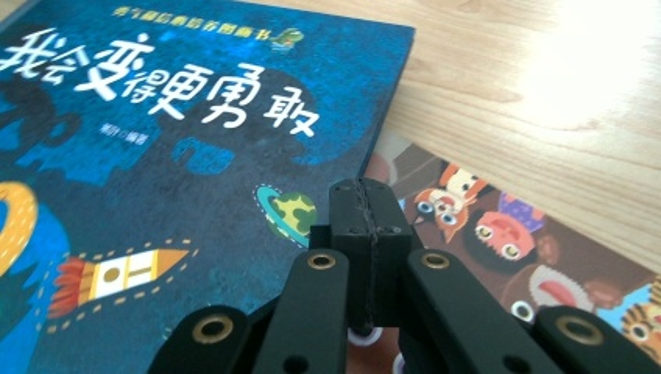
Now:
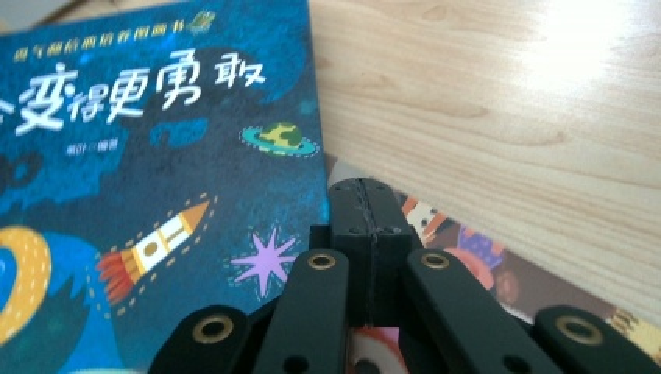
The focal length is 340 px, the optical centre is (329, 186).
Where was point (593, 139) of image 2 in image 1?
[625, 128]
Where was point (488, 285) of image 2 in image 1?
[528, 248]
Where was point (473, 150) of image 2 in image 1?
[507, 131]
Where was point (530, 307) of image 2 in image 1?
[570, 269]
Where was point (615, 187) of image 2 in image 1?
[647, 173]
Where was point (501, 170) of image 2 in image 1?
[534, 151]
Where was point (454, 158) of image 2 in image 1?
[488, 137]
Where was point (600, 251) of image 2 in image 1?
[633, 231]
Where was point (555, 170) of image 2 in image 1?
[588, 154]
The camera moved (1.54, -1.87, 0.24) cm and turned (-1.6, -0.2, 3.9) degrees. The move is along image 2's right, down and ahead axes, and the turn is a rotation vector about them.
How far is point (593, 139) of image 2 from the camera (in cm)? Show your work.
Same point in image 1: (625, 128)
Lens distortion: small
Corrected for the turn = (625, 128) rotated by (1.6, 0.2, -3.9) degrees = (624, 98)
Parallax in y = 98 − 139 = -41 px
Pixels from centre = 98 − 186 = -88 px
Depth = (focal length × move down − pixels from centre × move ahead) ÷ parallax = (340 × (-1.87) − (-88) × 0.24) ÷ (-41) = (-635.8 − (-21.12)) ÷ (-41) = -614.68 ÷ (-41) = 15.0 cm
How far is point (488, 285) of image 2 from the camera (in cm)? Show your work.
Same point in image 1: (528, 248)
Lens distortion: small
Corrected for the turn = (528, 248) rotated by (1.6, 0.2, -3.9) degrees = (532, 225)
Parallax in y = 225 − 285 = -60 px
Pixels from centre = 225 − 186 = 39 px
Depth = (focal length × move down − pixels from centre × move ahead) ÷ parallax = (340 × (-1.87) − 39 × 0.24) ÷ (-60) = (-635.8 − 9.36) ÷ (-60) = -645.16 ÷ (-60) = 10.8 cm
